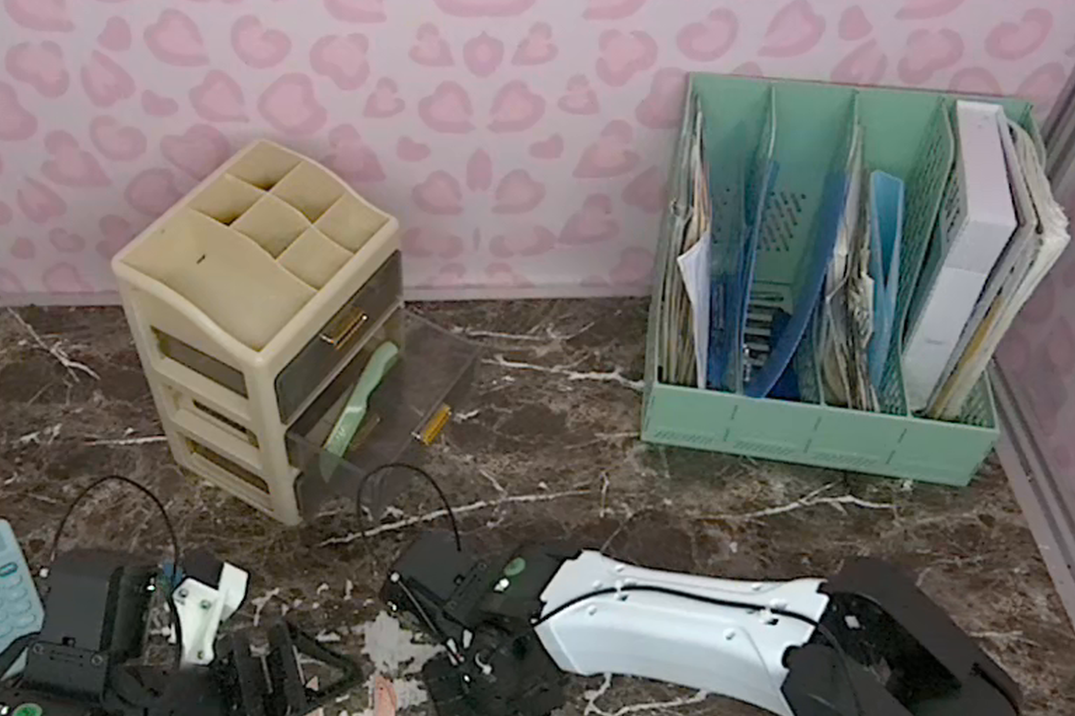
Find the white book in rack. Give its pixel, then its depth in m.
(1002, 222), 0.925 m
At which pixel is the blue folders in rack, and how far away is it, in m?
(740, 229), 0.986 m
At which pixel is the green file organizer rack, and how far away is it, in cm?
(836, 262), 95.2 cm
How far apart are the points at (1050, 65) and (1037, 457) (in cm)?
40.9
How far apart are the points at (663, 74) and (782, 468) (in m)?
0.420
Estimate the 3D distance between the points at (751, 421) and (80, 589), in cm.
68.3
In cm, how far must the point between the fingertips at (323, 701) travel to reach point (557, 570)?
22.1
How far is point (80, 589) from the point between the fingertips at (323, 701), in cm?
22.7
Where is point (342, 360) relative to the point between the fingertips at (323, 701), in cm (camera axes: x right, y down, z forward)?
-0.1, -25.4, 19.3
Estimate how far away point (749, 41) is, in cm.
103.2
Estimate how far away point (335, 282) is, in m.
0.898
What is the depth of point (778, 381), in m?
1.011
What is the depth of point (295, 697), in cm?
67.0
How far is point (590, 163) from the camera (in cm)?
114.4
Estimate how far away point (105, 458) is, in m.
1.094
